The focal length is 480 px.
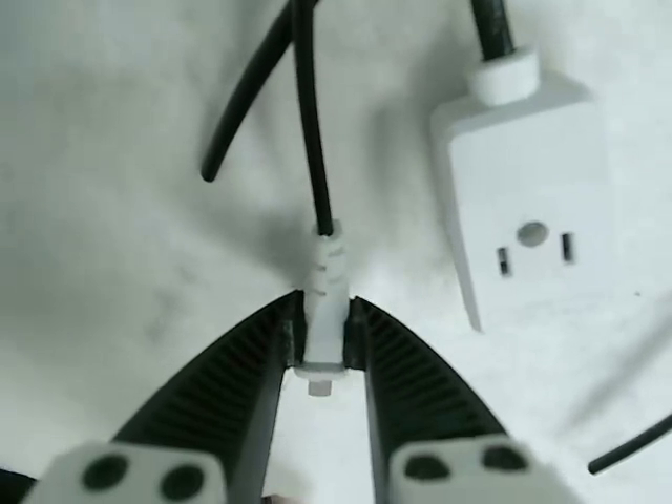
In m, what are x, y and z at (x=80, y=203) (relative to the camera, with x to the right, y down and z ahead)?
(-0.064, -0.011, 0.122)

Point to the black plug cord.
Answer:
(307, 117)

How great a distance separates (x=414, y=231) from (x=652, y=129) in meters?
0.055

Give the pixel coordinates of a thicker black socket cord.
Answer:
[492,25]

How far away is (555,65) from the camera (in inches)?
3.76

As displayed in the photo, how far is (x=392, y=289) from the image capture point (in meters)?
0.134

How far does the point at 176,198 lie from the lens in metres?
0.119

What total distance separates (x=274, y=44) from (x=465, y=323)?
0.303ft

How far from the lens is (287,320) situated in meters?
0.116

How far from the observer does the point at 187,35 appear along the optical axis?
9.6cm

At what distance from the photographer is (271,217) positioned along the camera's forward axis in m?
0.122

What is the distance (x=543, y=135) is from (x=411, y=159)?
0.033m

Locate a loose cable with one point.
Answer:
(247,100)

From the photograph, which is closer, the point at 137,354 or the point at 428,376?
the point at 428,376

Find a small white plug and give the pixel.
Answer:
(327, 264)

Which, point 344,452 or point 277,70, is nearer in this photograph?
point 277,70

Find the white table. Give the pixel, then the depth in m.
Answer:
[106, 264], 0.133 m

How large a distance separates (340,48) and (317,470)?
0.161m

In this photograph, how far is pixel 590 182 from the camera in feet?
0.285

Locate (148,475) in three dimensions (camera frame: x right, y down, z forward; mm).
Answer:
(-27, 34, 71)

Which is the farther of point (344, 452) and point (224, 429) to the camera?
point (344, 452)

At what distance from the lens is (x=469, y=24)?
92 millimetres
